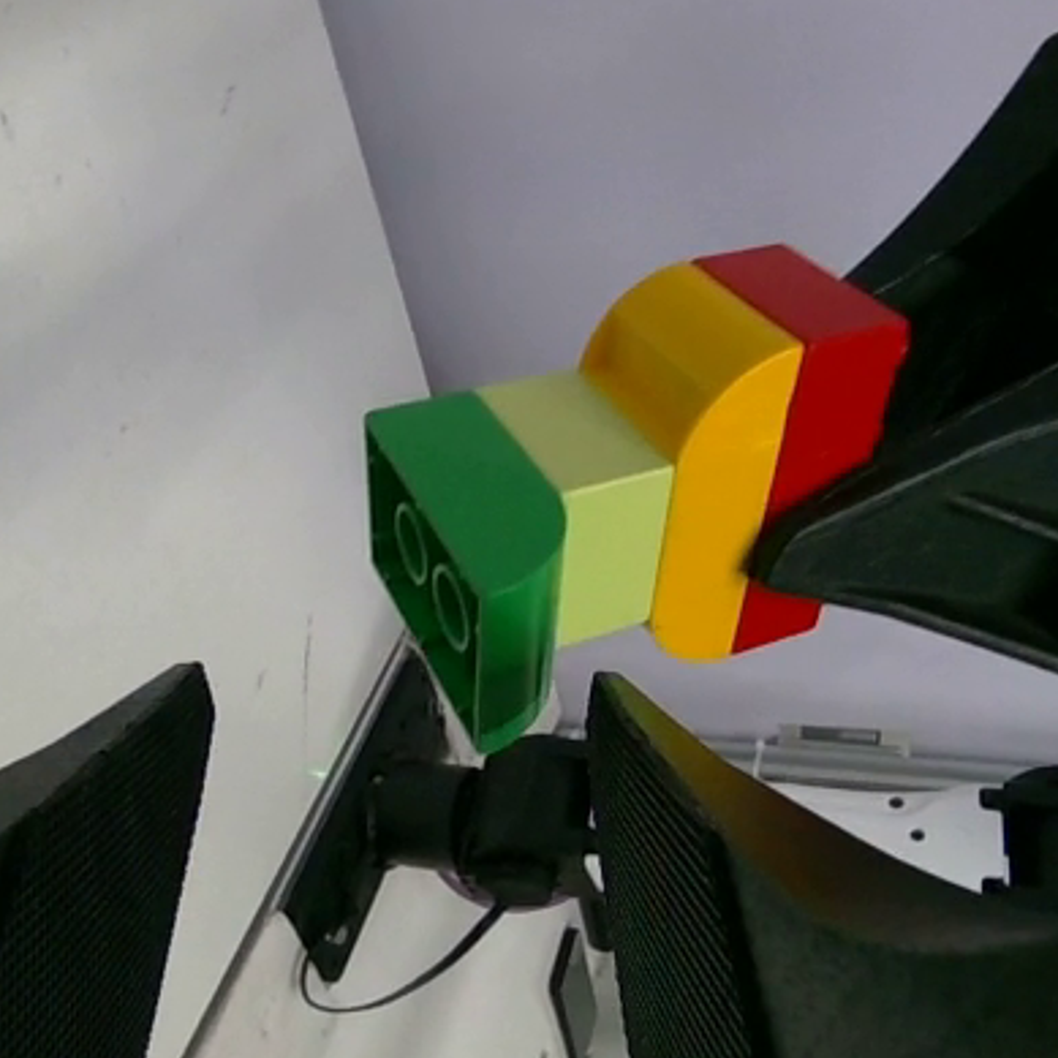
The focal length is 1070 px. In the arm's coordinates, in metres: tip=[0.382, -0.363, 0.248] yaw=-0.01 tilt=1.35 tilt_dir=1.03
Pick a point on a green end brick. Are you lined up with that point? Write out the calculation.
Green end brick: pixel (466, 509)
Going straight down, the gripper lands at: (392, 682)
Error right in the image ≈ 0.005 m
Error up in the image ≈ 0.025 m
Image right, in the arm's axes = (cos(yaw), sin(yaw)) = (cos(-0.01), sin(-0.01)) = (1.000, -0.010)
Image up, in the arm's axes = (-sin(yaw), cos(yaw)) = (0.010, 1.000)
Move = error right · image right + error up · image up = 0.005 · (1.000, -0.010) + 0.025 · (0.010, 1.000) = (0.005, 0.025) m
Target = tip + move = (0.382, -0.363) + (0.005, 0.025) = (0.387, -0.338) m
Length of the move = √(0.005² + 0.025²) = 0.025 m
Lined up (within 0.02 m)? 0.025 ≥ 0.02, so no
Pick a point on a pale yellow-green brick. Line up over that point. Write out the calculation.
Pale yellow-green brick: pixel (610, 480)
Going straight down, the gripper lands at: (392, 682)
Error right in the image ≈ 0.016 m
Error up in the image ≈ 0.030 m
Image right, in the arm's axes = (cos(yaw), sin(yaw)) = (cos(-0.01), sin(-0.01)) = (1.000, -0.010)
Image up, in the arm's axes = (-sin(yaw), cos(yaw)) = (0.010, 1.000)
Move = error right · image right + error up · image up = 0.016 · (1.000, -0.010) + 0.030 · (0.010, 1.000) = (0.016, 0.030) m
Target = tip + move = (0.382, -0.363) + (0.016, 0.030) = (0.398, -0.333) m
Length of the move = √(0.016² + 0.030²) = 0.034 m
Lined up already (within 0.02 m)? 0.034 ≥ 0.02, so no
